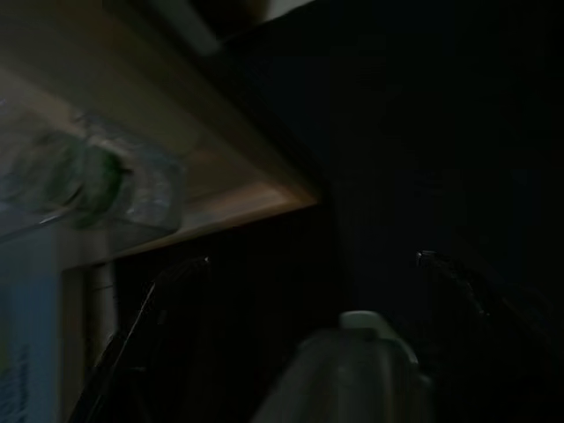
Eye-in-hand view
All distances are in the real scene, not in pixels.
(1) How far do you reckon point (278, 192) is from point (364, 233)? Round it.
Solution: ~15 cm
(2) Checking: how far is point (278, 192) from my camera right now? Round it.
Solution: Its depth is about 51 cm.
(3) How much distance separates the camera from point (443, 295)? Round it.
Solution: Somewhere near 8 cm.
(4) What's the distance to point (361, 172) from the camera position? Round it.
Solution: About 55 cm from the camera.
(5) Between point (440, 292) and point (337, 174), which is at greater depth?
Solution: Probably point (337, 174).
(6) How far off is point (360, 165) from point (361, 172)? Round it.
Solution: They're about 1 cm apart.
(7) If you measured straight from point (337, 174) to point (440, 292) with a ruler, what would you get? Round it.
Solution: Approximately 48 cm.
